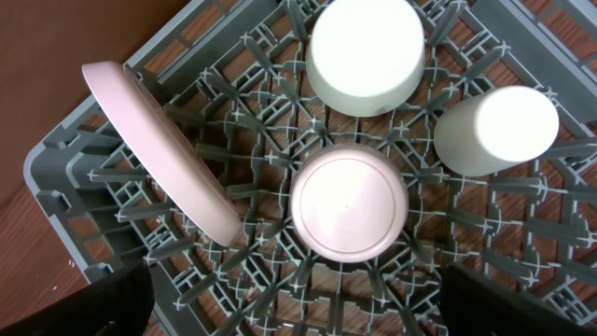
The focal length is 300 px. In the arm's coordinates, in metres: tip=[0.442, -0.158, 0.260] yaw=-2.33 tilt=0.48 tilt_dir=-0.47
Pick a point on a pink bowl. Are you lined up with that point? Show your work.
Pink bowl: pixel (350, 205)
Where the gripper would land: (325, 213)
Gap right in the image ≈ 0.021 m
Gap up in the image ≈ 0.007 m
Image right, in the arm's axes = (cos(yaw), sin(yaw)) = (cos(-2.33), sin(-2.33)) = (-0.688, -0.725)
Image up, in the arm's axes = (-sin(yaw), cos(yaw)) = (0.725, -0.688)
Move = gap right * image right + gap up * image up = 0.021 * (-0.688, -0.725) + 0.007 * (0.725, -0.688) = (-0.009, -0.020) m
New position = tip + move = (0.442, -0.158) + (-0.009, -0.020) = (0.433, -0.178) m
Length of the move = sqrt((-0.009)^2 + (-0.020)^2) = 0.022 m
Lined up (within 0.02 m)? 0.022 >= 0.02, so no
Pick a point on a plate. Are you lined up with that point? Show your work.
Plate: pixel (159, 153)
Where the gripper would land: (325, 213)
Gap right in the image ≈ -0.095 m
Gap up in the image ≈ 0.046 m
Image right, in the arm's axes = (cos(yaw), sin(yaw)) = (cos(-2.33), sin(-2.33)) = (-0.688, -0.725)
Image up, in the arm's axes = (-sin(yaw), cos(yaw)) = (0.725, -0.688)
Move = gap right * image right + gap up * image up = -0.095 * (-0.688, -0.725) + 0.046 * (0.725, -0.688) = (0.099, 0.037) m
New position = tip + move = (0.442, -0.158) + (0.099, 0.037) = (0.541, -0.121) m
Length of the move = sqrt(0.099^2 + 0.037^2) = 0.106 m
Lined up (within 0.02 m)? 0.106 >= 0.02, so no
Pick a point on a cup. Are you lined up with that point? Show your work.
Cup: pixel (493, 131)
Where the gripper would land: (325, 213)
Gap right in the image ≈ 0.128 m
Gap up in the image ≈ 0.066 m
Image right, in the arm's axes = (cos(yaw), sin(yaw)) = (cos(-2.33), sin(-2.33)) = (-0.688, -0.725)
Image up, in the arm's axes = (-sin(yaw), cos(yaw)) = (0.725, -0.688)
Move = gap right * image right + gap up * image up = 0.128 * (-0.688, -0.725) + 0.066 * (0.725, -0.688) = (-0.040, -0.138) m
New position = tip + move = (0.442, -0.158) + (-0.040, -0.138) = (0.402, -0.296) m
Length of the move = sqrt((-0.040)^2 + (-0.138)^2) = 0.144 m
Lined up (within 0.02 m)? 0.144 >= 0.02, so no
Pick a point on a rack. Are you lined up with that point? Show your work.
Rack: pixel (64, 187)
Where the gripper would land: (325, 213)
Gap right in the image ≈ -0.294 m
Gap up in the image ≈ 0.020 m
Image right, in the arm's axes = (cos(yaw), sin(yaw)) = (cos(-2.33), sin(-2.33)) = (-0.688, -0.725)
Image up, in the arm's axes = (-sin(yaw), cos(yaw)) = (0.725, -0.688)
Move = gap right * image right + gap up * image up = -0.294 * (-0.688, -0.725) + 0.020 * (0.725, -0.688) = (0.217, 0.199) m
New position = tip + move = (0.442, -0.158) + (0.217, 0.199) = (0.659, 0.041) m
Length of the move = sqrt(0.217^2 + 0.199^2) = 0.294 m
Lined up (within 0.02 m)? 0.294 >= 0.02, so no
